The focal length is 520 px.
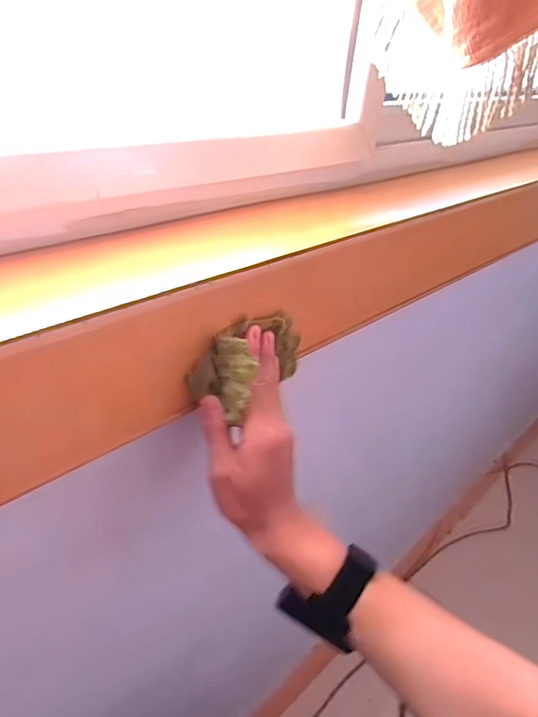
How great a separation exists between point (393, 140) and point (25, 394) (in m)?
0.517

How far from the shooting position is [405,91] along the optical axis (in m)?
0.491

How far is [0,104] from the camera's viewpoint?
56.5 centimetres

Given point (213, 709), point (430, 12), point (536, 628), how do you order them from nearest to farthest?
point (430, 12), point (213, 709), point (536, 628)

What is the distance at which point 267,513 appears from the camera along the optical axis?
383 millimetres

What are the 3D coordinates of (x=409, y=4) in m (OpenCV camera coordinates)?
(0.125, -0.315, 0.468)

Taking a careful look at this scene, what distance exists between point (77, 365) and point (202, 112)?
41.8 centimetres

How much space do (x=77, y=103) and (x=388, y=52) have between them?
1.153 feet

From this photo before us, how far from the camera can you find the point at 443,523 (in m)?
1.542

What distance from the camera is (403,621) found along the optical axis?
37.7 cm

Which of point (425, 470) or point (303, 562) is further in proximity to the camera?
point (425, 470)

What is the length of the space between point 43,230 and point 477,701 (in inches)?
21.52

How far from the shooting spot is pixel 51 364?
0.294 m

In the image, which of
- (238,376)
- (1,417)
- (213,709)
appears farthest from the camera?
(213,709)

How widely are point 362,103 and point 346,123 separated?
0.084 ft

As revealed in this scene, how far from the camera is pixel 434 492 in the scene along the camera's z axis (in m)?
1.560

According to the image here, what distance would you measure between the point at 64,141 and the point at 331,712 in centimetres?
107.6

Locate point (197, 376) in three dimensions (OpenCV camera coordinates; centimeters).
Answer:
(-5.3, 1.4, 38.6)

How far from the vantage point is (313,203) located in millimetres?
600

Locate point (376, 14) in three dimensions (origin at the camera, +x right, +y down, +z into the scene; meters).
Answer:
(0.103, -0.332, 0.506)

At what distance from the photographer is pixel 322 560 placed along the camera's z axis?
39.1cm

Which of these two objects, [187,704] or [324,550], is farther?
[187,704]

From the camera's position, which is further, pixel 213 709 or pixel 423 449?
pixel 423 449
